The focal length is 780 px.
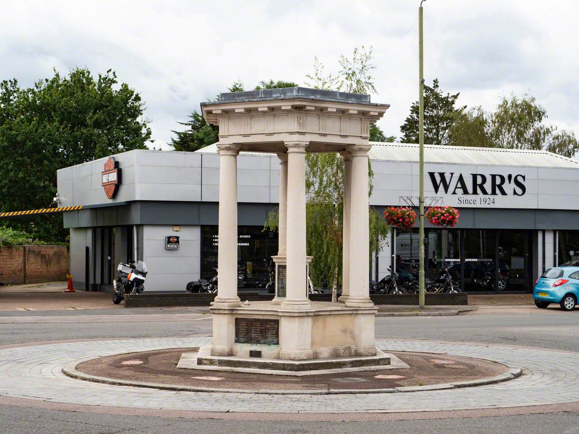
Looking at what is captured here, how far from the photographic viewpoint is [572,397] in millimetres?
10664

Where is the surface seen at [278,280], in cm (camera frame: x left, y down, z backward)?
(21, 117, -1430)

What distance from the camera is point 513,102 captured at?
6200 cm

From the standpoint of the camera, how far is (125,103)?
52.5m

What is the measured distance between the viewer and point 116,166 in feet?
103

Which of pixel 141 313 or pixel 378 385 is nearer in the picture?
pixel 378 385

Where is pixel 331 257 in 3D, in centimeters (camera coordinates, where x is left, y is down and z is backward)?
(-141, 135, -2600)

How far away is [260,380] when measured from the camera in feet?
39.0

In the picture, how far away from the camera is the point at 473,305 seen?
30109 mm

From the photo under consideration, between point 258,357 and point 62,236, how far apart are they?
1652 inches

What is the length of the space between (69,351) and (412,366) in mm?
6571

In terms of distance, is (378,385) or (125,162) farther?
(125,162)

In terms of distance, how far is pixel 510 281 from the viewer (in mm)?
35969

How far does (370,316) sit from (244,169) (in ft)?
60.0

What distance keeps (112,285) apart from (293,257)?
894 inches

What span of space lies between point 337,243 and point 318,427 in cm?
1765

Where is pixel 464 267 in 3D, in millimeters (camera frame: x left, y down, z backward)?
(-7856, 2286, -34938)

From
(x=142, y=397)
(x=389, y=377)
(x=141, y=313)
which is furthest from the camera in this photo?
(x=141, y=313)

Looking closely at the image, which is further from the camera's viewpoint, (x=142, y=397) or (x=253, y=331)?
(x=253, y=331)

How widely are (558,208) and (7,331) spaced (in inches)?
1012

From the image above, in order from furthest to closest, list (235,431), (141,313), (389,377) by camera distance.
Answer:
(141,313) > (389,377) > (235,431)

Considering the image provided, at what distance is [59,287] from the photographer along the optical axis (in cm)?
3825

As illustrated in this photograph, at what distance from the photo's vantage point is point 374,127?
69.8 metres
